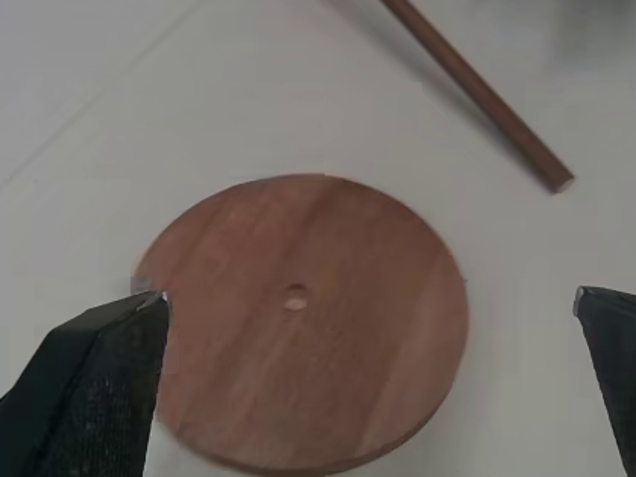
camera-to-point column 548, row 208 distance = 11.0 in
camera depth of point column 604, row 293 = 3.7 in
camera-nearest of point column 484, row 356 and point column 500, row 180 = Point column 484, row 356
point column 553, row 56 depth value = 13.8 in
point column 463, row 169 depth from viewpoint = 11.7 in
point column 539, row 204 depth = 11.1 in
